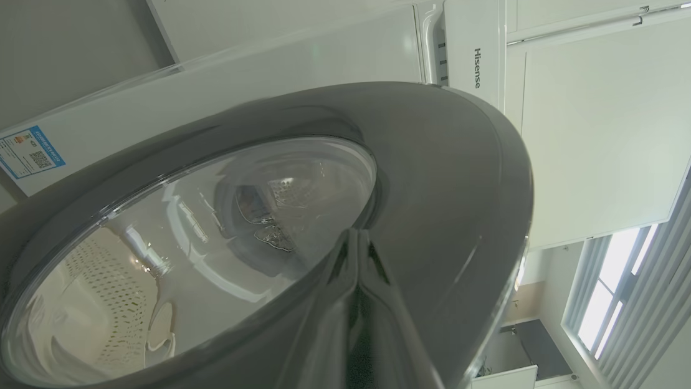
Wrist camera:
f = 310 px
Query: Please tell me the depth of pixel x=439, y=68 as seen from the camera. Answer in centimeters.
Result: About 38.8 cm from the camera.
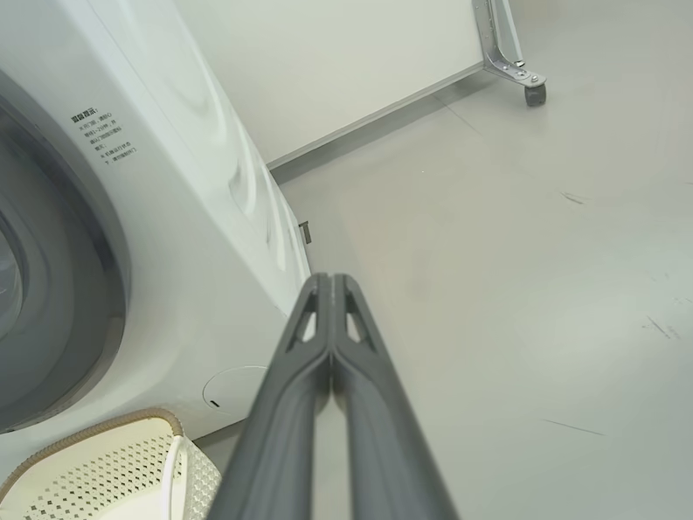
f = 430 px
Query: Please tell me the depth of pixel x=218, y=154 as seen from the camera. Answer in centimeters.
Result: About 45.8 cm from the camera.
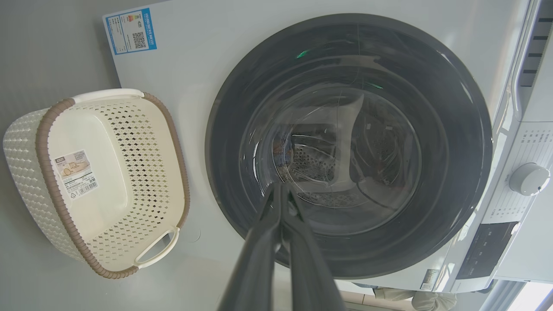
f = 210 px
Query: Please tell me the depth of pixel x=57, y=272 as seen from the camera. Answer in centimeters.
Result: About 34.0 cm from the camera.
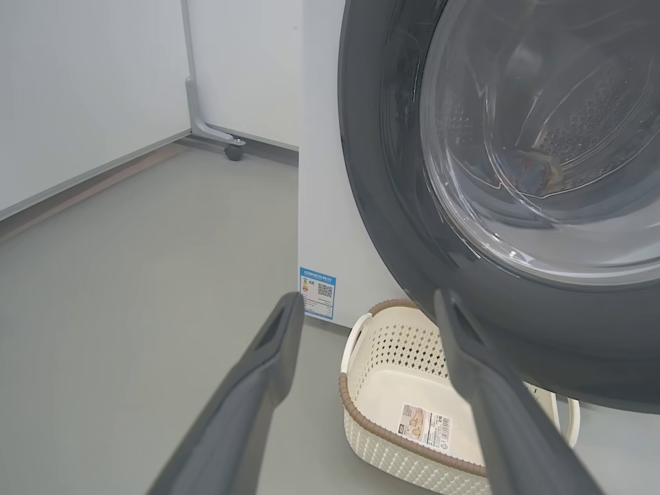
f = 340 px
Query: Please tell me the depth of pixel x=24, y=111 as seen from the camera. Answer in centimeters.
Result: About 74.3 cm from the camera.
